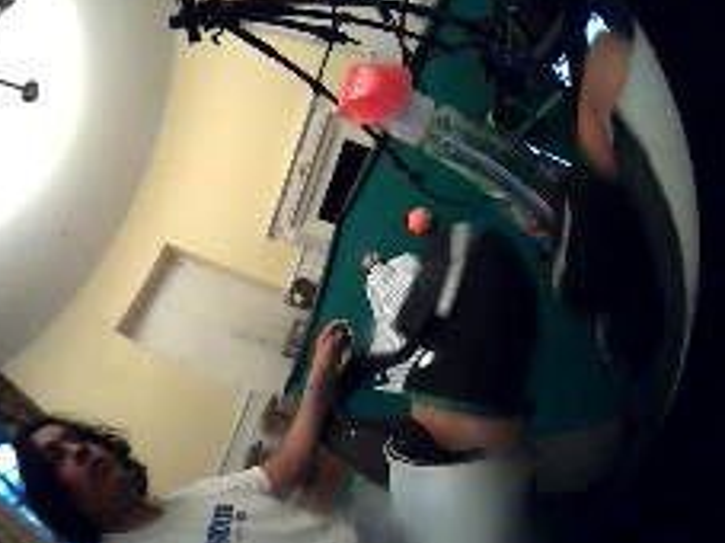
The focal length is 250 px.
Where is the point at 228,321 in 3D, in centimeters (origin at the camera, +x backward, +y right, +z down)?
(-305.6, -179.5, 73.6)

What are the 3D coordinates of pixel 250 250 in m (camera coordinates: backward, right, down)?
(-3.318, -1.590, -0.291)

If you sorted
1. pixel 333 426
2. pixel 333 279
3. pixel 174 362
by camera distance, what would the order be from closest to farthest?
pixel 333 426
pixel 333 279
pixel 174 362

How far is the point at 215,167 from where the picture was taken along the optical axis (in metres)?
2.961

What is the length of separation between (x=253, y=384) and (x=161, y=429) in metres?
1.244

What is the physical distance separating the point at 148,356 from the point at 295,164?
126.46 inches

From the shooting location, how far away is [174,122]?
2.572m

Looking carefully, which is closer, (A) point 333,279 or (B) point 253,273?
(A) point 333,279

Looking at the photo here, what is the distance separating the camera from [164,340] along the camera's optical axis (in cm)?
253.9

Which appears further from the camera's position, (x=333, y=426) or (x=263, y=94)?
(x=263, y=94)

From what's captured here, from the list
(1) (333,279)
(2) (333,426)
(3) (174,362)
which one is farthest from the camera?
(3) (174,362)

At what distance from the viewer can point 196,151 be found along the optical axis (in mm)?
2812

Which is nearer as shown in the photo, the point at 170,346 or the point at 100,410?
the point at 100,410

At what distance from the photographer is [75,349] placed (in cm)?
157.0

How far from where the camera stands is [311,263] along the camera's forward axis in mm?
3432

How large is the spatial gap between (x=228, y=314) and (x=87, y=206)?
2682mm

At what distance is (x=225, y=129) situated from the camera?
9.284 feet

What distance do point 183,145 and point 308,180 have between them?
2.055 meters

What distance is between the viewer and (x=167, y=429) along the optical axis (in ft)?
5.973

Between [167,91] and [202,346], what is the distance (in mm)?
4097

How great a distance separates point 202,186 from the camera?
2.987 metres

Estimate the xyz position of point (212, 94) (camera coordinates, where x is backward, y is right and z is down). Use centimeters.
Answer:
(-260.7, -202.6, -267.4)

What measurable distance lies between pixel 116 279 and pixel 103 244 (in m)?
0.630
